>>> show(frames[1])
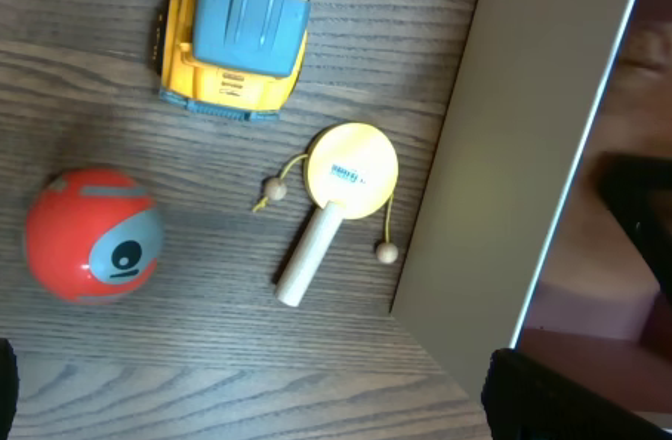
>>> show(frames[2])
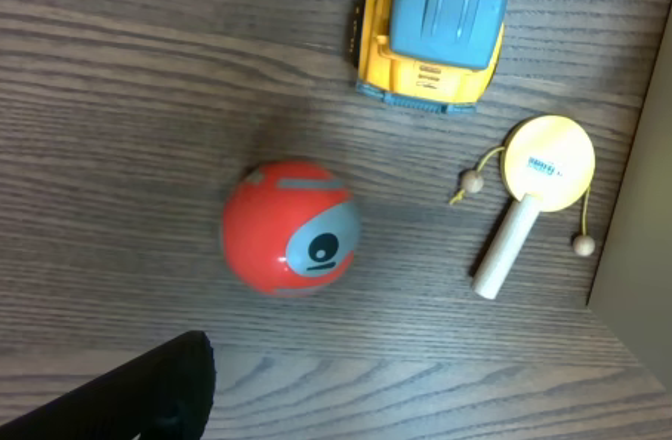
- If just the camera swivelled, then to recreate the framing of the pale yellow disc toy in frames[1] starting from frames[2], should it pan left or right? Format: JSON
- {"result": "right"}
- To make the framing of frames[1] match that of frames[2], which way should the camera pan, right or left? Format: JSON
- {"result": "left"}
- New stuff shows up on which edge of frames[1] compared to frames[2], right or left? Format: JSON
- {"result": "right"}
